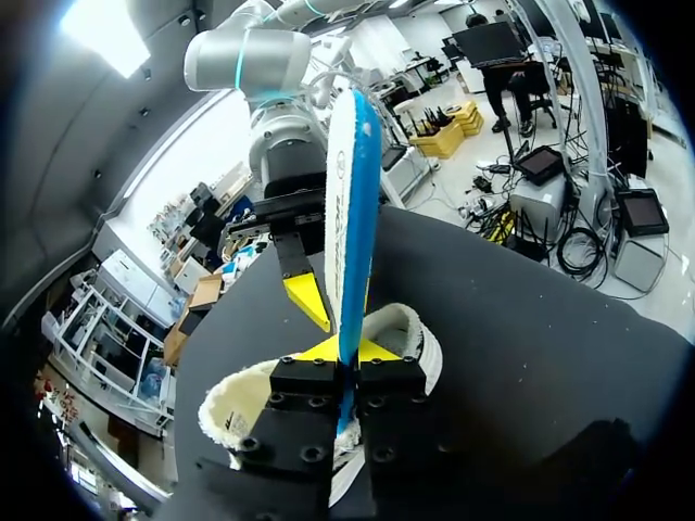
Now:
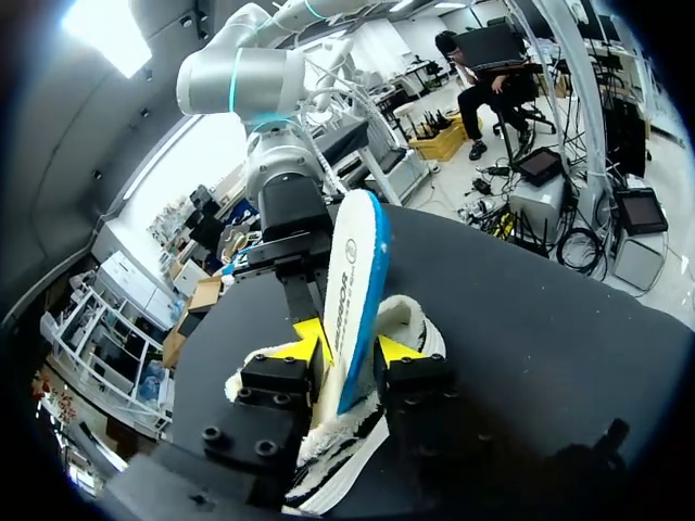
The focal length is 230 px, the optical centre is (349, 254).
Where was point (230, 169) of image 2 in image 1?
[231, 167]
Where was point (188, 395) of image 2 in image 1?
[192, 396]
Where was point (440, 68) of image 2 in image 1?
[440, 65]
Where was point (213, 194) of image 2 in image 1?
[213, 192]
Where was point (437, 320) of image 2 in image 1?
[435, 330]
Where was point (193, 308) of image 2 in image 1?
[194, 306]
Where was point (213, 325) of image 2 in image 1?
[215, 323]
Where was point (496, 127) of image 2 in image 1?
[497, 125]
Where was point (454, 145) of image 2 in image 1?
[455, 143]
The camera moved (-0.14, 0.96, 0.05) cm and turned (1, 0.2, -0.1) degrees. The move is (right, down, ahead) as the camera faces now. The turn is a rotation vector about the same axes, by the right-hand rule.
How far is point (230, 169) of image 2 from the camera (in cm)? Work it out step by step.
Same point in image 1: (231, 167)
Lens distortion: too large to triangulate
Depth: about 367.2 cm
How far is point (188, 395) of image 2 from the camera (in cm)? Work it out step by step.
Same point in image 1: (192, 396)
Lens distortion: too large to triangulate
Depth: about 33.9 cm
